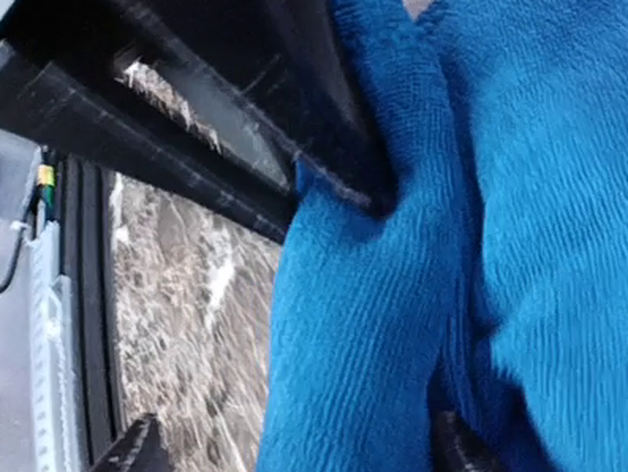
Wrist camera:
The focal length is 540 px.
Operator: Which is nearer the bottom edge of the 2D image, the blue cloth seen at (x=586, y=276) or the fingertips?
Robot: The fingertips
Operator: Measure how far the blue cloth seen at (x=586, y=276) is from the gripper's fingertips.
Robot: Approx. 60 mm
